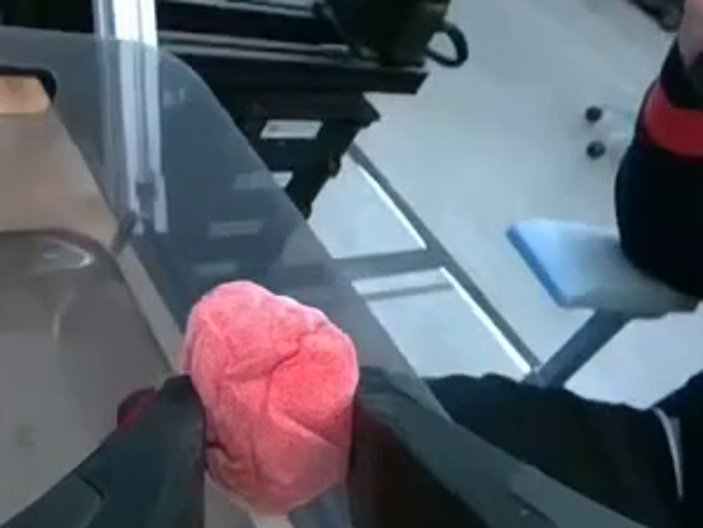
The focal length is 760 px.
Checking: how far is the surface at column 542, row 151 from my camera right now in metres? About 3.05 metres.
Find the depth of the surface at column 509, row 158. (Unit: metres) About 2.87 metres.
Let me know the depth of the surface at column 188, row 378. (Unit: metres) About 0.10 metres.
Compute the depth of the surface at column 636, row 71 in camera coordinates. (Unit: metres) About 4.51 metres.
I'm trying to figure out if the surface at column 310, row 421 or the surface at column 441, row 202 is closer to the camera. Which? The surface at column 310, row 421.
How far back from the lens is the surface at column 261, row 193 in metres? About 0.23 metres.
